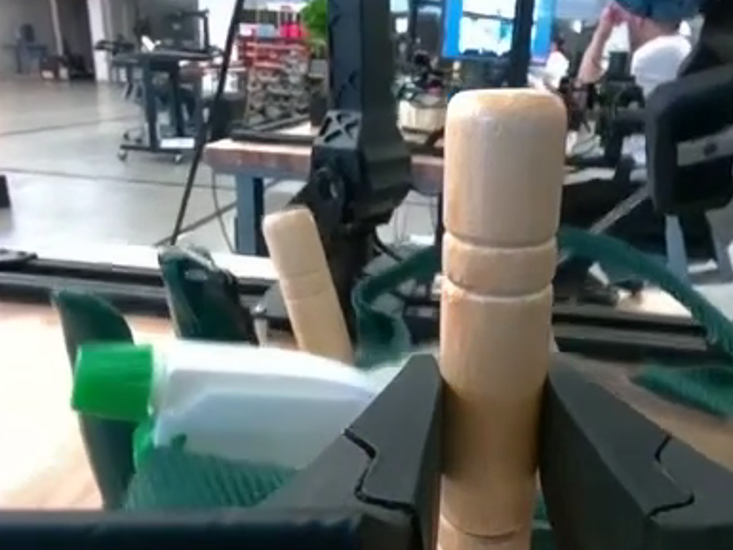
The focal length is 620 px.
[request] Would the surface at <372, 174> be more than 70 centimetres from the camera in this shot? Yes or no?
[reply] no
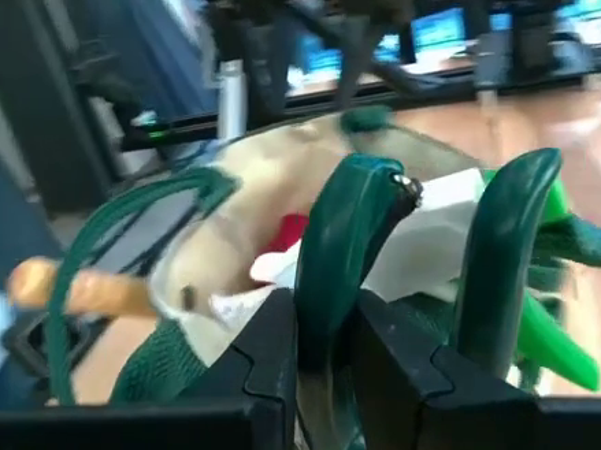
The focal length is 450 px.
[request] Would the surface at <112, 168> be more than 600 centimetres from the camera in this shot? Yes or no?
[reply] no
